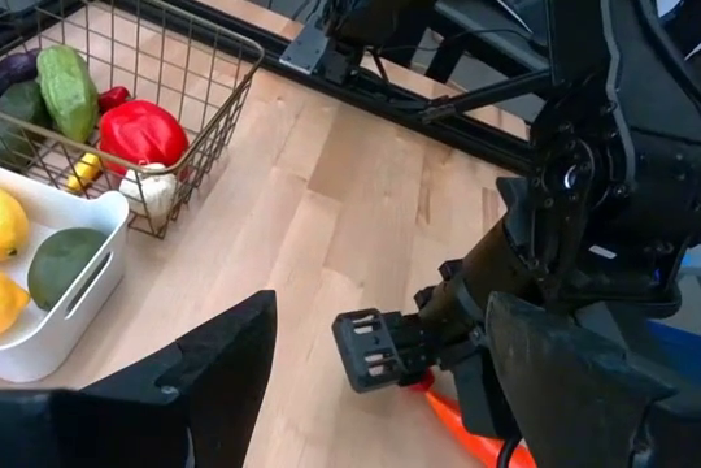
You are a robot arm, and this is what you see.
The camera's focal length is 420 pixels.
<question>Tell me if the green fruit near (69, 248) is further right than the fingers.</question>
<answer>No.</answer>
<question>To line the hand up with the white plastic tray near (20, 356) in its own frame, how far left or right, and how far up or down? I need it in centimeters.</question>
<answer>The gripper should go 20.2 centimeters left and 10.0 centimeters down.</answer>
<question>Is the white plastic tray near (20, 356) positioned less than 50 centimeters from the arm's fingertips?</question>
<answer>Yes.</answer>
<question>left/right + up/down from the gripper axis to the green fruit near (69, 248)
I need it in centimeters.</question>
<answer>To center the green fruit near (69, 248) on the tool axis, the gripper moves 20.7 centimeters left and 5.9 centimeters down.</answer>
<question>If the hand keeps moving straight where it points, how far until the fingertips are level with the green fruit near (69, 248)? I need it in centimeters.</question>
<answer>19.3 centimeters more.</answer>
